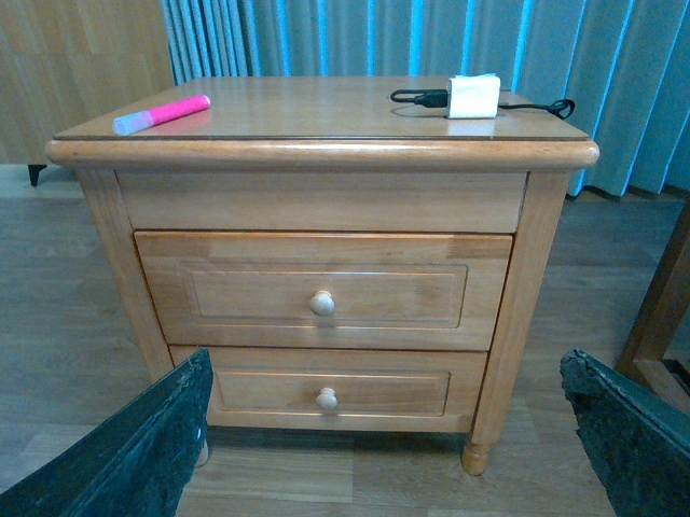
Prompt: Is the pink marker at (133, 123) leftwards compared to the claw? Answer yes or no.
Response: Yes

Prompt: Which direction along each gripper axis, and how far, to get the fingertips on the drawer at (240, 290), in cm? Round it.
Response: 12 cm to the left / 18 cm down / 30 cm forward

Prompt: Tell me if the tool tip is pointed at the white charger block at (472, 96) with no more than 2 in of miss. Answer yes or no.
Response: No

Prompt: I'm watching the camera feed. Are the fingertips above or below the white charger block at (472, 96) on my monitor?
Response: Below

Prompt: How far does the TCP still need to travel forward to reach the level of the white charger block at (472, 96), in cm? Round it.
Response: 36 cm

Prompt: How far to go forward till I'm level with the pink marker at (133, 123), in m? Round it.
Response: 0.31 m

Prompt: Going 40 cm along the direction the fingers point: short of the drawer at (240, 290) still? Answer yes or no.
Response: No

